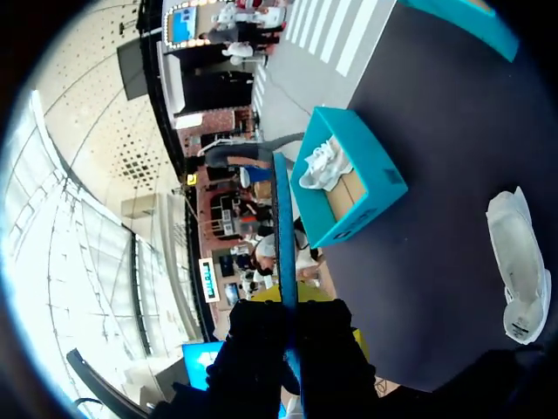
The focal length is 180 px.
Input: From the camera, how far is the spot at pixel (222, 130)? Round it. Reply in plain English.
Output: The scene depth at the spot at pixel (222, 130) is 582 cm.
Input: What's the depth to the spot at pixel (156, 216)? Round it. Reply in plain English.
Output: From where the picture was taken, the spot at pixel (156, 216) is about 499 cm away.
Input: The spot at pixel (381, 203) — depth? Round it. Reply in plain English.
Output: Measured from the camera, the spot at pixel (381, 203) is 40 cm away.
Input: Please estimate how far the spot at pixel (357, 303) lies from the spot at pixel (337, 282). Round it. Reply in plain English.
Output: The 3D distance between the spot at pixel (357, 303) and the spot at pixel (337, 282) comes to 15 cm.
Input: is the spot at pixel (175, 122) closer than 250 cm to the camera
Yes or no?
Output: No.
